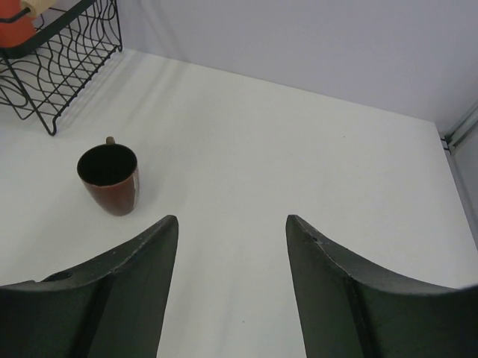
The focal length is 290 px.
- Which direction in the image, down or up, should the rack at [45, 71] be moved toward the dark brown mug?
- Down
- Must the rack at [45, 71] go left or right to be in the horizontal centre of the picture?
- Right
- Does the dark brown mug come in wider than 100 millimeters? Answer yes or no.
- No
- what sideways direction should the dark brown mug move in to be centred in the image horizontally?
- Right
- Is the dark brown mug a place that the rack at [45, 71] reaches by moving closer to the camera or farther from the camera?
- Closer
